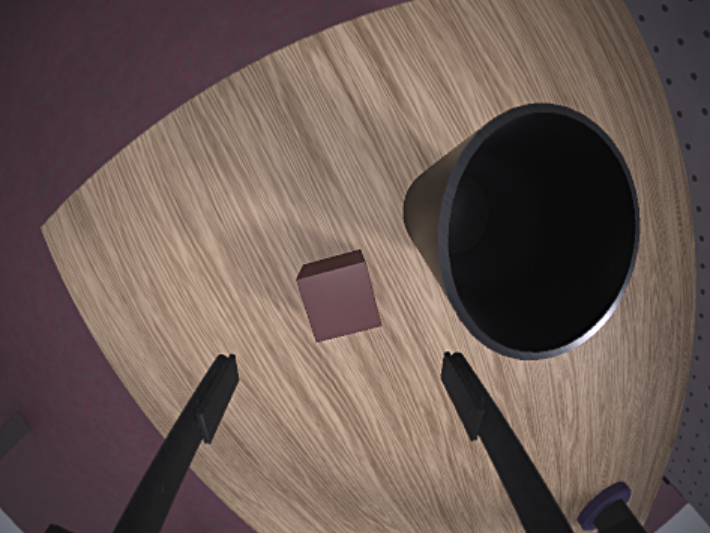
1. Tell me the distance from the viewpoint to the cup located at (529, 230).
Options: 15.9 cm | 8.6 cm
15.9 cm
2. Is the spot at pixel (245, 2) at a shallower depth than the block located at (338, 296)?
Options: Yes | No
No
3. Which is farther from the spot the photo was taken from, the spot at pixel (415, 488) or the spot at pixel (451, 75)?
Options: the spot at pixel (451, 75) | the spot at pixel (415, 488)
the spot at pixel (415, 488)
